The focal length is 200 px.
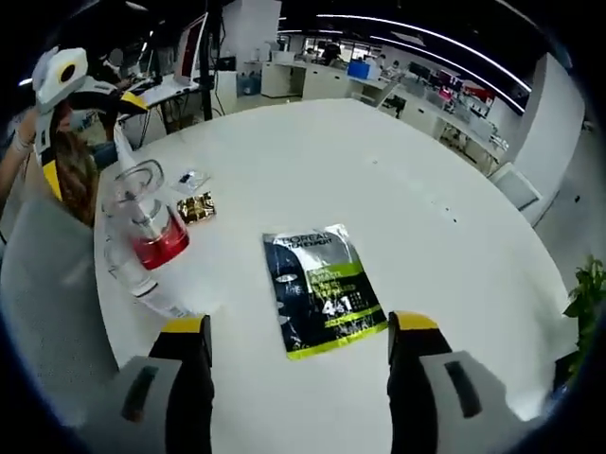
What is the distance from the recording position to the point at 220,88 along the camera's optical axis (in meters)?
1.447

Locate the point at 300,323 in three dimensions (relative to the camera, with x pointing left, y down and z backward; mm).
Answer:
(0, 101, -193)

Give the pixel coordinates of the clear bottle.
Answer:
(143, 279)

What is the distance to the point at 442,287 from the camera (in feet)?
0.769

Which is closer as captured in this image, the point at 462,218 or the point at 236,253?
the point at 236,253

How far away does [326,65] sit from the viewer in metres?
2.939

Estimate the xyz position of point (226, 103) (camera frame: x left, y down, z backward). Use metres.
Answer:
(0.746, -1.246, -1.628)

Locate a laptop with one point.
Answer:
(193, 43)

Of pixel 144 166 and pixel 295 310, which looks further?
pixel 295 310

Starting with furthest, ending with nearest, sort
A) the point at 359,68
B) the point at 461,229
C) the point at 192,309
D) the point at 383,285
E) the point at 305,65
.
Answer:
1. the point at 305,65
2. the point at 359,68
3. the point at 461,229
4. the point at 383,285
5. the point at 192,309

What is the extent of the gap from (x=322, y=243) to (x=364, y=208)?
0.109 meters

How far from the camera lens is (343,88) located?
2028 mm

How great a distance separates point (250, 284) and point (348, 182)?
0.850 feet

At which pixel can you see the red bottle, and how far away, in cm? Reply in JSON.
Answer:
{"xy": [151, 222], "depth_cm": 8.5}

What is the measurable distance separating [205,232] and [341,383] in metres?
0.253

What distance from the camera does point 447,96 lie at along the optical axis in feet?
8.431

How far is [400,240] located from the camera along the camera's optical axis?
0.284 metres

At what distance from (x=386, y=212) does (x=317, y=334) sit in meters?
0.233

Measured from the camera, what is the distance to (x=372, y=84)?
5.857ft

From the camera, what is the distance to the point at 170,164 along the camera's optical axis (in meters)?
0.360

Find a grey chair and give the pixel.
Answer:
(47, 303)
